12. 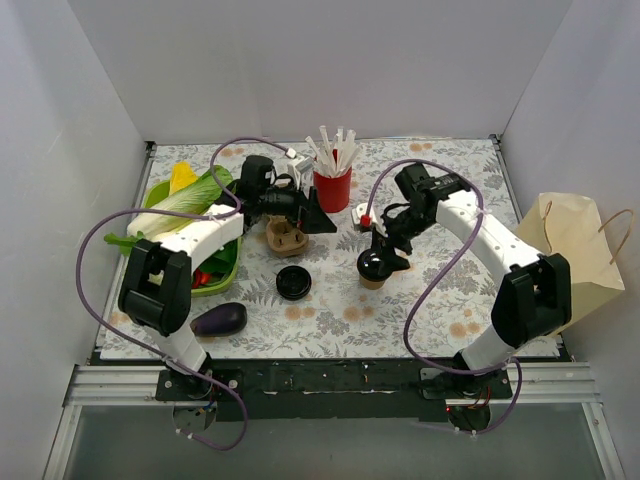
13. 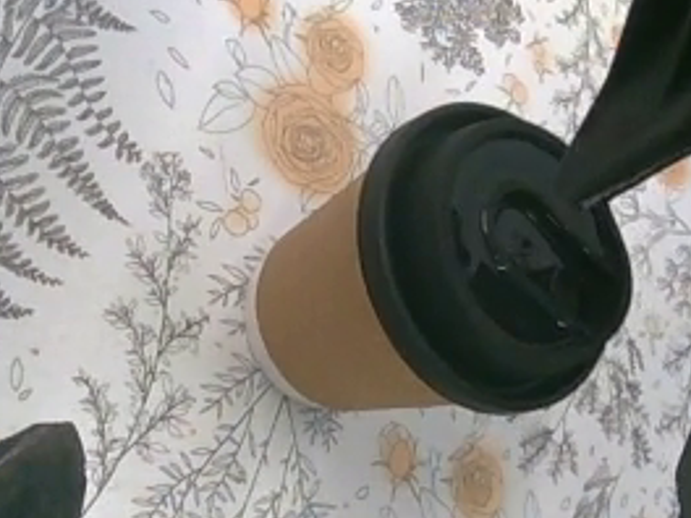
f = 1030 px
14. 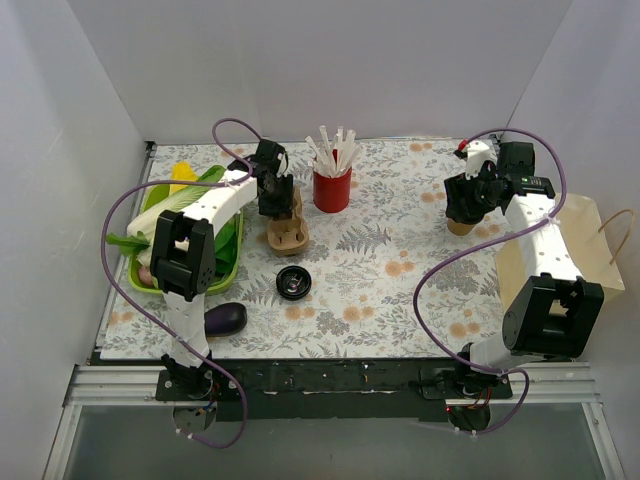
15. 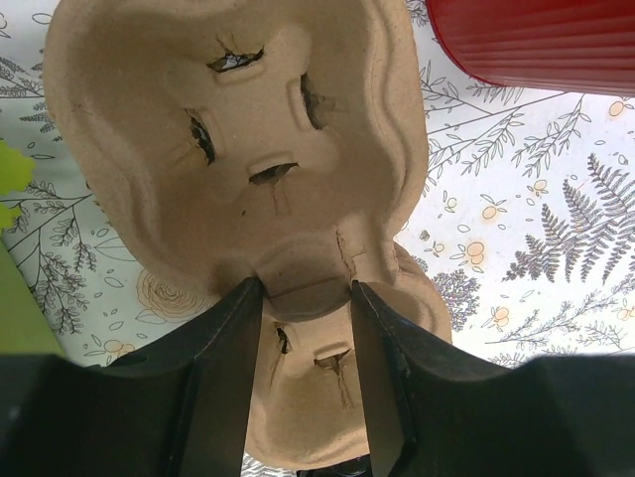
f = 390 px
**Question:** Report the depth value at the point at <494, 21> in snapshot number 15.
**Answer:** 0.138 m

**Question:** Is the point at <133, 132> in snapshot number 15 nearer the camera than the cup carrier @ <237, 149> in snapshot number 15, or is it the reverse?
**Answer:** The point at <133, 132> in snapshot number 15

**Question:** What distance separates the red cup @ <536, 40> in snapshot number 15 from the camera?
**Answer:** 0.127 m

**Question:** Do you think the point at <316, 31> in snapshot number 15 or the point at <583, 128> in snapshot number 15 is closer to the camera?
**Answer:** The point at <316, 31> in snapshot number 15

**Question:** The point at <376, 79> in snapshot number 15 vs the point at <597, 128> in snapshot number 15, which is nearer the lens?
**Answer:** The point at <376, 79> in snapshot number 15

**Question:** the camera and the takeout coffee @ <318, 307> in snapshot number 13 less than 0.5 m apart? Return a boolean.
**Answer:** True

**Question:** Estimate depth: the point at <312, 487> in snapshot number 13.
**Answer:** 0.338 m

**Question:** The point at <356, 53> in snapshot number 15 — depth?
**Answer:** 0.117 m

